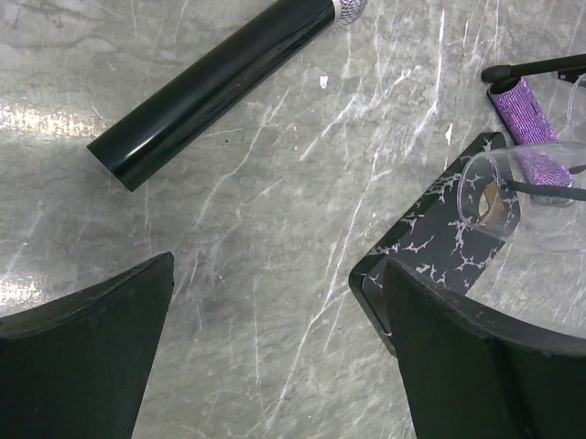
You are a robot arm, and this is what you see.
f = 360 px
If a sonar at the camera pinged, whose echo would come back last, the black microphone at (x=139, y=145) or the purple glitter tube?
The purple glitter tube.
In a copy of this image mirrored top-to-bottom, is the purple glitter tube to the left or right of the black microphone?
Right.
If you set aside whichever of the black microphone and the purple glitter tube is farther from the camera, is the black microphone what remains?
Yes.
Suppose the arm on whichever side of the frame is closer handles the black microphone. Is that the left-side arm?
Yes.
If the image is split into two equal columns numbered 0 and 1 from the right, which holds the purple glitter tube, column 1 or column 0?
Column 0.
